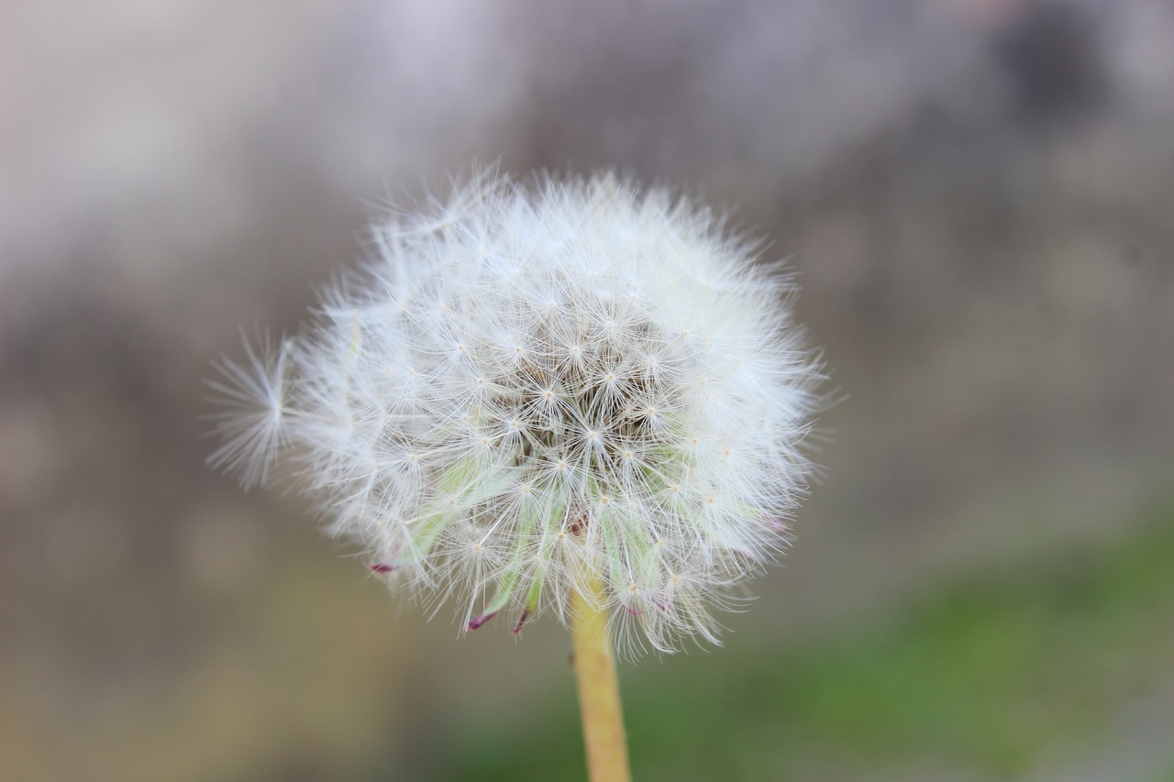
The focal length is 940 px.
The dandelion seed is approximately five centimetres in width.
